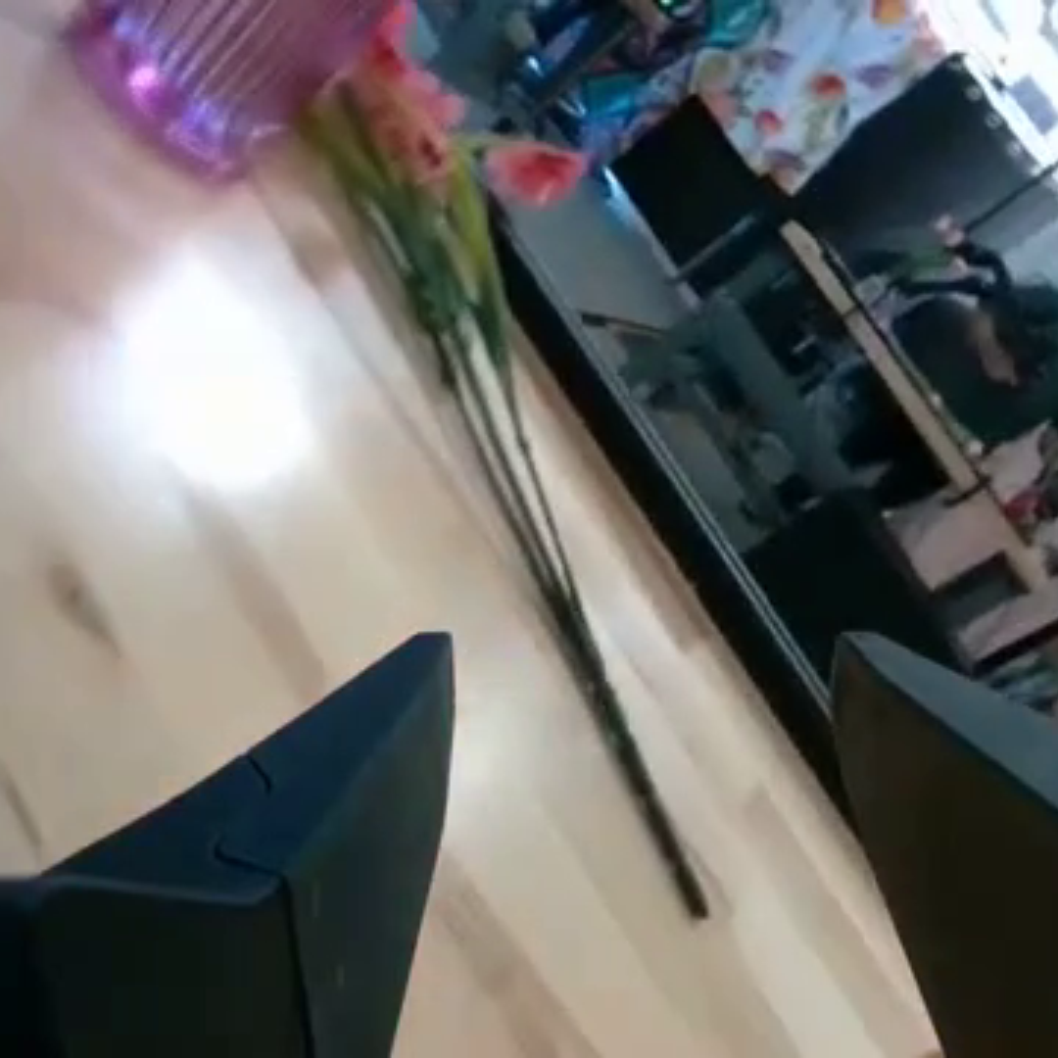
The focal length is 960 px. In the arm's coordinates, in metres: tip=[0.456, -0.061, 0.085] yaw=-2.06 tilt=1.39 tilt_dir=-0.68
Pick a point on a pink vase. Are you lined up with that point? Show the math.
Pink vase: pixel (207, 69)
Spot straight below the gripper: (196, 984)
Offset right in the image: about -0.098 m
Offset up in the image: about 0.210 m
Image right, in the arm's axes = (cos(yaw), sin(yaw)) = (cos(-2.06), sin(-2.06)) = (-0.470, -0.883)
Image up, in the arm's axes = (-sin(yaw), cos(yaw)) = (0.883, -0.470)
Move = offset right * image right + offset up * image up = -0.098 * (-0.470, -0.883) + 0.210 * (0.883, -0.470) = (0.231, -0.012) m
Goal = tip + move = (0.456, -0.061) + (0.231, -0.012) = (0.687, -0.073) m
Distance to move = sqrt(0.231^2 + (-0.012)^2) = 0.231 m
Lined up (within 0.02 m)? 0.231 >= 0.02, so no
